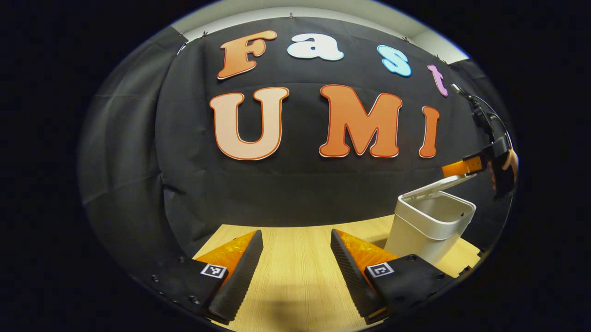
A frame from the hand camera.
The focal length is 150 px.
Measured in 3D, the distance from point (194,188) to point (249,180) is 0.243 m.
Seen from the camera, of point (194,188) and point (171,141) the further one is point (194,188).
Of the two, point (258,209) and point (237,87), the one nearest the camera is point (237,87).
